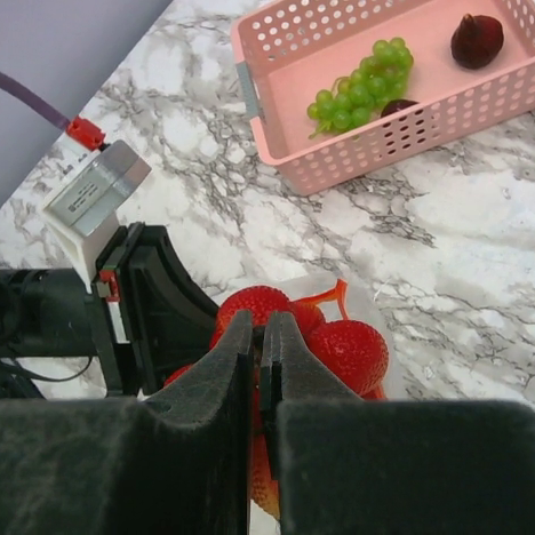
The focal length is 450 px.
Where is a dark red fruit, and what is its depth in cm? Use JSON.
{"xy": [479, 40], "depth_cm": 44.3}
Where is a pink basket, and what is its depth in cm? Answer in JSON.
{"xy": [409, 128], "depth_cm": 41.4}
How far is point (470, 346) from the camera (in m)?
0.38
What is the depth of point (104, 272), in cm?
23.6
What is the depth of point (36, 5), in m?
0.59
